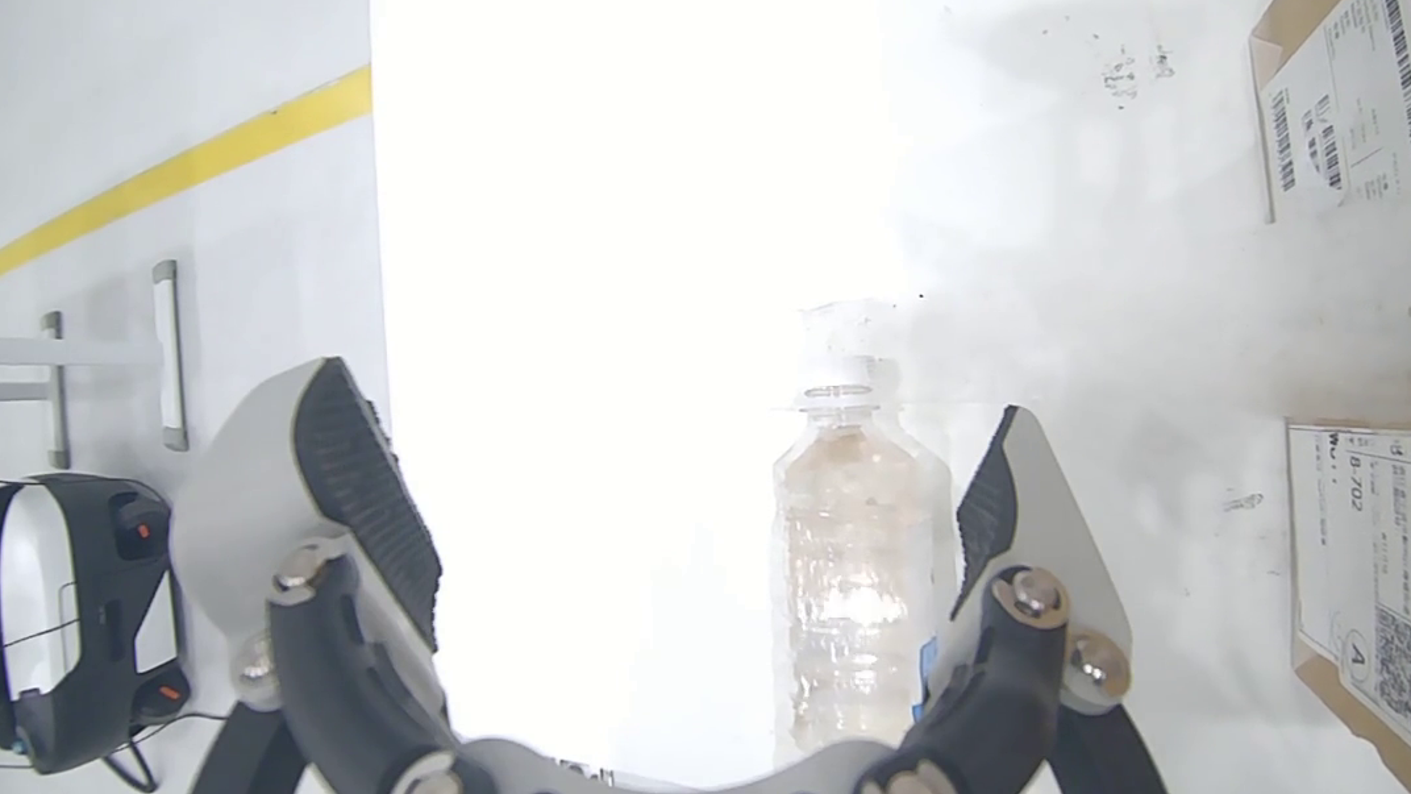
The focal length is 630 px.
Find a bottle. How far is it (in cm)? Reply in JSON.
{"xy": [852, 547], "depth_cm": 28.2}
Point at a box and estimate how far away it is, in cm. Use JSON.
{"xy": [1343, 69], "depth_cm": 14.8}
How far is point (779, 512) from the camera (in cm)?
29.5
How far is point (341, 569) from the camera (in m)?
0.087
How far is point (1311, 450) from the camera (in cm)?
19.4
